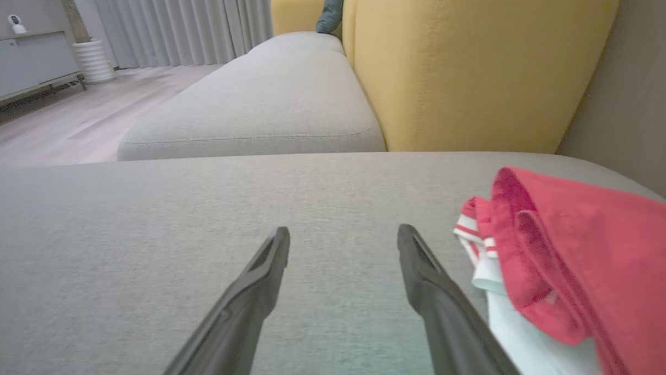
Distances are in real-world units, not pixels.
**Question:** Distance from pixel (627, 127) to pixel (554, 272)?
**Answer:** roughly 43.5 cm

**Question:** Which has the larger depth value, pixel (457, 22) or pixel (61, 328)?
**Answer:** pixel (457, 22)

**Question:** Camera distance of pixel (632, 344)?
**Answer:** roughly 9.1 cm

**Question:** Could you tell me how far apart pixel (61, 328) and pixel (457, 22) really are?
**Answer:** roughly 51.7 cm

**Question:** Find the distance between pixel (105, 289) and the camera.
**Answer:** roughly 17.3 cm

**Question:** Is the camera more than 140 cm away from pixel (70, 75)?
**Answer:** yes

